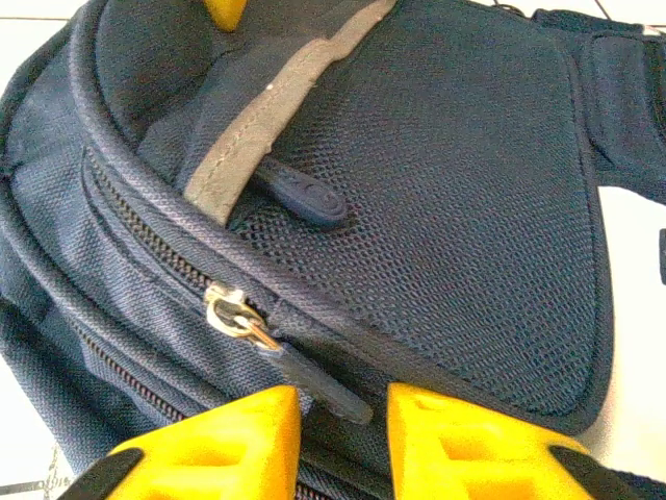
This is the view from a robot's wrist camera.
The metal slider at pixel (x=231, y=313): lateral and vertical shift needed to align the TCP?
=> Left 0.9 in, up 0.9 in.
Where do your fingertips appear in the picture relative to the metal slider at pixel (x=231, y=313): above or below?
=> Below.
